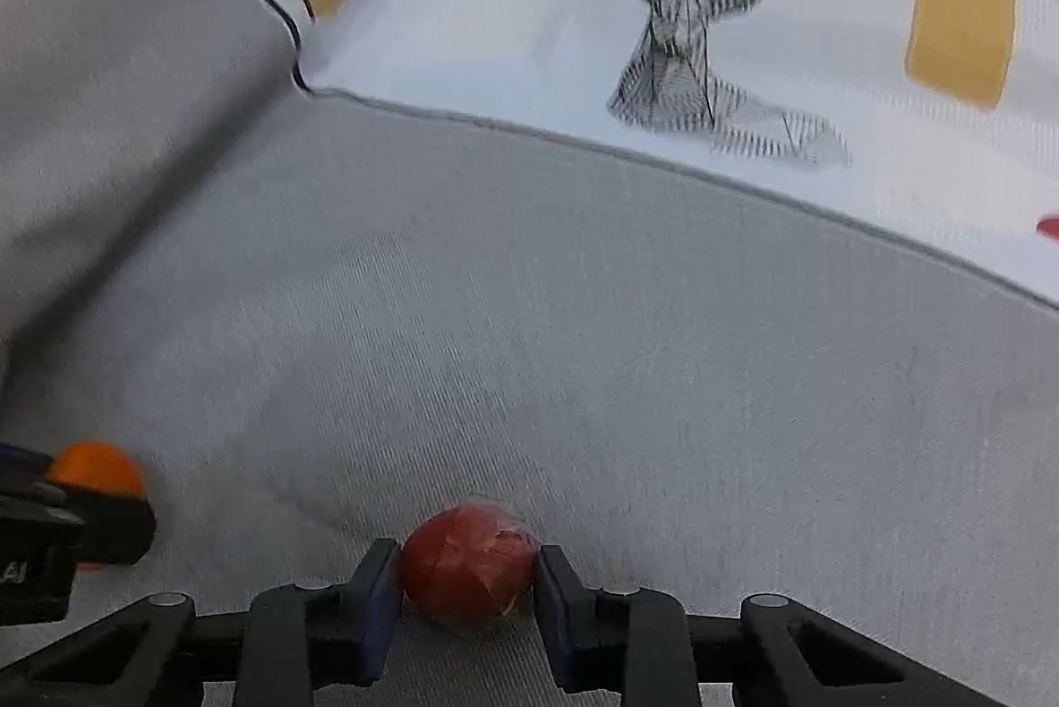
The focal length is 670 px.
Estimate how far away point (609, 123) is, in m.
0.303
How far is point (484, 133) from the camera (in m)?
0.302
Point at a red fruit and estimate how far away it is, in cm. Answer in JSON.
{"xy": [468, 564], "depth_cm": 13.6}
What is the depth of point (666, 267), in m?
0.242
